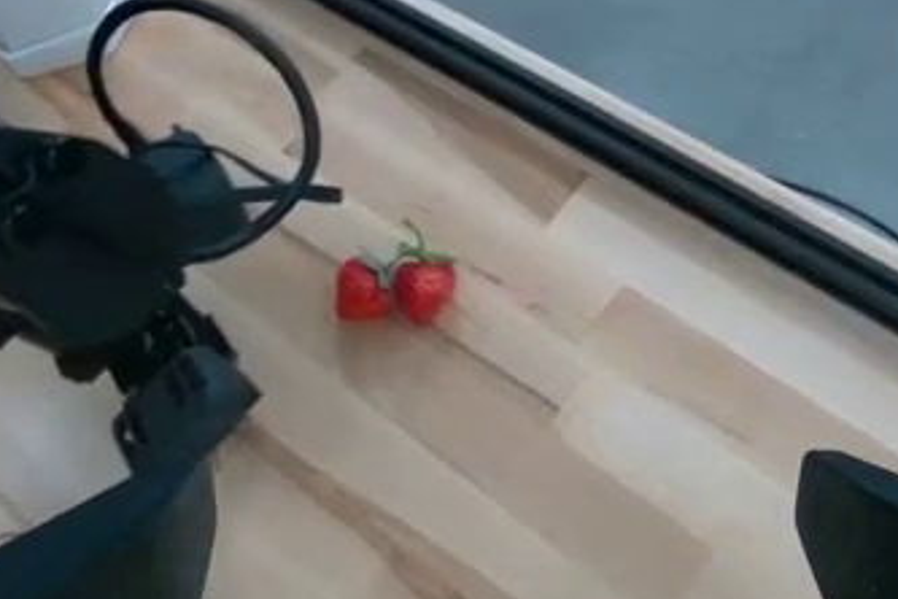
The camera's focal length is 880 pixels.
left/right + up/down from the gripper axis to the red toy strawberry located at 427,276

Left 2.2 cm and down 7.2 cm

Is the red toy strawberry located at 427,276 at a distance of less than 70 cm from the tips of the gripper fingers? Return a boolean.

True

